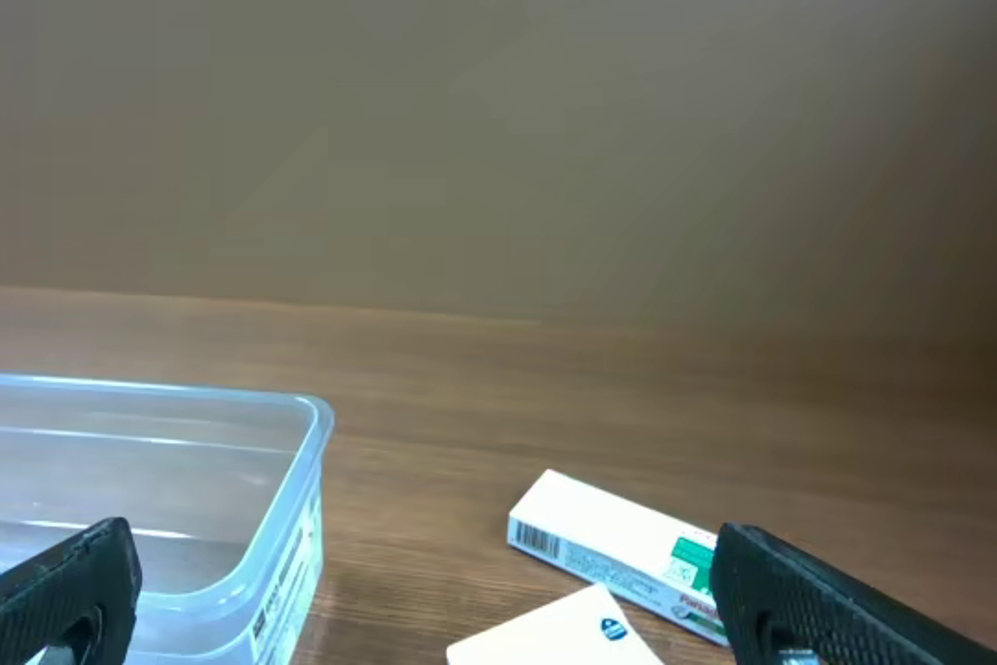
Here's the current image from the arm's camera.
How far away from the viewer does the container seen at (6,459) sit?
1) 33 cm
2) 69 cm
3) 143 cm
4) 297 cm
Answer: 1)
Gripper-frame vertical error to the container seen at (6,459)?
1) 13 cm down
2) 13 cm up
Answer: 1)
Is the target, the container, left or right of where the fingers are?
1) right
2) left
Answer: 2)
